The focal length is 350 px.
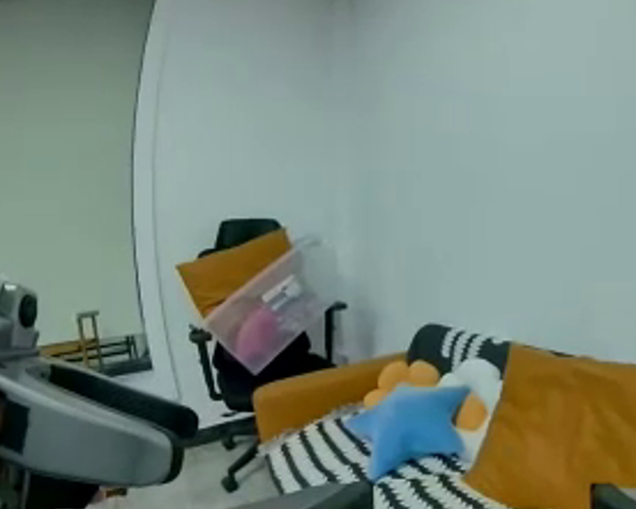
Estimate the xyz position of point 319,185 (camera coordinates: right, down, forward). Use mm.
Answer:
(-2, -370, 1968)

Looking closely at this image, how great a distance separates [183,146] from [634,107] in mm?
1851

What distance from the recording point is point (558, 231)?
0.733 meters

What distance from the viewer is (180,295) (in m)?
1.804

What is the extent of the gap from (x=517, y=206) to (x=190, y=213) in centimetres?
150.7

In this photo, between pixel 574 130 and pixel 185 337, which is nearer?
pixel 574 130

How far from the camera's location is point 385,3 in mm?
1577

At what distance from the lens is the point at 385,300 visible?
5.229 ft

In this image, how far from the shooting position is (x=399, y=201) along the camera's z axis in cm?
144.2

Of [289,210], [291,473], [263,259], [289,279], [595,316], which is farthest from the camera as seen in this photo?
[289,210]

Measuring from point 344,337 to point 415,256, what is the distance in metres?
0.790

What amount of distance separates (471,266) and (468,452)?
0.593 meters

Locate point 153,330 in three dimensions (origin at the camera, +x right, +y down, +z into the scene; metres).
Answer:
(-0.817, 0.338, 1.769)

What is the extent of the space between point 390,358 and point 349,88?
4.755 ft

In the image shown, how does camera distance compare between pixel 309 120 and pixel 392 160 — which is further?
pixel 309 120

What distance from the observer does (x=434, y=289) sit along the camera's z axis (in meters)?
1.239

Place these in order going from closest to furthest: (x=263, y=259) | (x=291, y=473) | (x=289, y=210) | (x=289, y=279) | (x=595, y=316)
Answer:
1. (x=595, y=316)
2. (x=291, y=473)
3. (x=289, y=279)
4. (x=263, y=259)
5. (x=289, y=210)

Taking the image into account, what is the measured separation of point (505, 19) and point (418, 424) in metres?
1.213

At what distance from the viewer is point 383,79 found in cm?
157.0

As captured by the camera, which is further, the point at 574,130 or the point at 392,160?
the point at 392,160

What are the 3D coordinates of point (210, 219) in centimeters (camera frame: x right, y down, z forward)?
(-52.6, -17.1, 184.5)

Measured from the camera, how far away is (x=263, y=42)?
75.59 inches

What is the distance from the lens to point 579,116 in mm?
673
